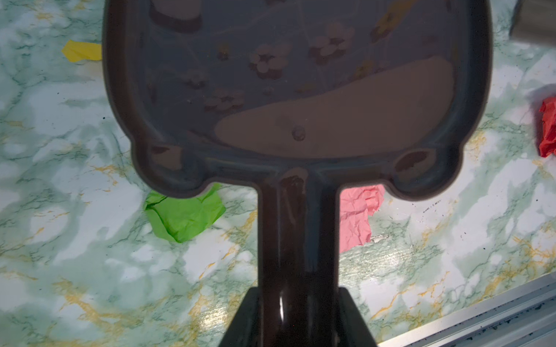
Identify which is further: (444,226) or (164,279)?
(444,226)

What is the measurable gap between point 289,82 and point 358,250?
0.725 feet

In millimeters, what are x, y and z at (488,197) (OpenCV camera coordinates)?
(266, 28, 295)

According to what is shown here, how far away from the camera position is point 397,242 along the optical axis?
0.28 m

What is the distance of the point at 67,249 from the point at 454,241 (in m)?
0.40

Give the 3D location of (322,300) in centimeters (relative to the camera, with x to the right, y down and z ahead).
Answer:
(1.6, 3.9, 8.4)

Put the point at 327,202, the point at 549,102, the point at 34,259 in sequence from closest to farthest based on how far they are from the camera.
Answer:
the point at 327,202 < the point at 34,259 < the point at 549,102

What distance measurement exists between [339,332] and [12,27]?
0.34 m

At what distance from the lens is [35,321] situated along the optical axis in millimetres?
233

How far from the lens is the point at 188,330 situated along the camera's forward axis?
0.25 metres

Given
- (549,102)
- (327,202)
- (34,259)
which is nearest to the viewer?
(327,202)

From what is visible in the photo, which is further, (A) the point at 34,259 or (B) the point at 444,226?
(B) the point at 444,226

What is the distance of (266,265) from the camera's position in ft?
0.29

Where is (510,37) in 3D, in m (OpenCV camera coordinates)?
(0.319, -0.175, 0.304)

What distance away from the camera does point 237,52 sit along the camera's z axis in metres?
0.10

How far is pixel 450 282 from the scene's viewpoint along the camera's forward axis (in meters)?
0.29

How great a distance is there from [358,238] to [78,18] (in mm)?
341

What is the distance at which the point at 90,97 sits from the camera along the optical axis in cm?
24.0

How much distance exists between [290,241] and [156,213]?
18.3 cm

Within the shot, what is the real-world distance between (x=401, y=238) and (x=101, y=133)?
0.33 metres

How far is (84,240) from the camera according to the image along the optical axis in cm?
23.8

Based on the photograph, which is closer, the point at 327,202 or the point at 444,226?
the point at 327,202

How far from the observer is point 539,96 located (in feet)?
1.01
